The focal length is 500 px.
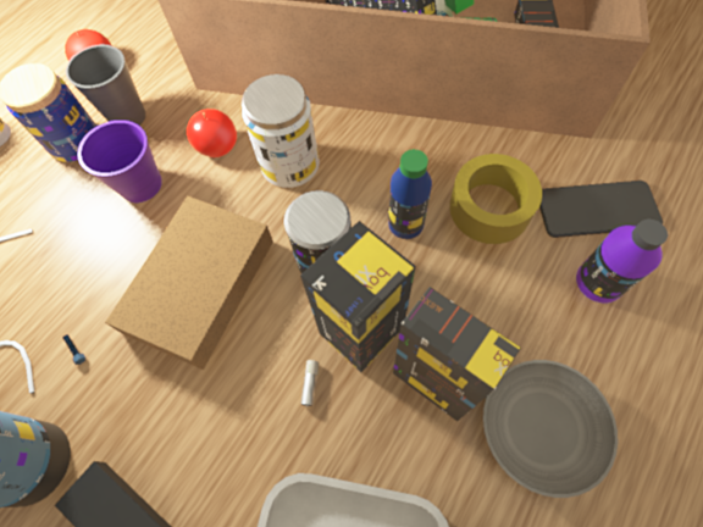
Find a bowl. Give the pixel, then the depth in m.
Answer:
(551,428), 0.552 m

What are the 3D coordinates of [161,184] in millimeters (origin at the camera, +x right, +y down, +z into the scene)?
(-269, -112, 712)

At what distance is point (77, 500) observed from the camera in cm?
52.0

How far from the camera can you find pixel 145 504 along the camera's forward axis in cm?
53.2

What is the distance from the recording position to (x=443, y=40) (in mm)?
614

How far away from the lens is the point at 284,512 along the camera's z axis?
529 mm

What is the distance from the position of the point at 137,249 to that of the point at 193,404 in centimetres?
22.6

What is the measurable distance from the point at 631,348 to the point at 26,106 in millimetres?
797

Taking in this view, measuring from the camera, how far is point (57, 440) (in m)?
0.55

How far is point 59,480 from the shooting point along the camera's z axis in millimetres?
548

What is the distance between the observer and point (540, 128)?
71.9cm

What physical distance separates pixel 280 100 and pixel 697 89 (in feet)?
2.07

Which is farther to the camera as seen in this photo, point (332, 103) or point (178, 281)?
point (332, 103)

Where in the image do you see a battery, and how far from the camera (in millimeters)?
(310, 383), 573 millimeters

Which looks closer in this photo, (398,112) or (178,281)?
(178,281)

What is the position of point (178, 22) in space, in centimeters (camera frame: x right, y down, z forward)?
(-23.1, -32.3, 66.8)

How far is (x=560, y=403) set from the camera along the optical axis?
56.3 cm

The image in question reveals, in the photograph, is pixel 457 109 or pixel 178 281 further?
pixel 457 109

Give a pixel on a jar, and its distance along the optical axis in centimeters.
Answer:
[281, 129], 59.2 centimeters

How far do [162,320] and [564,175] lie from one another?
1.832 feet
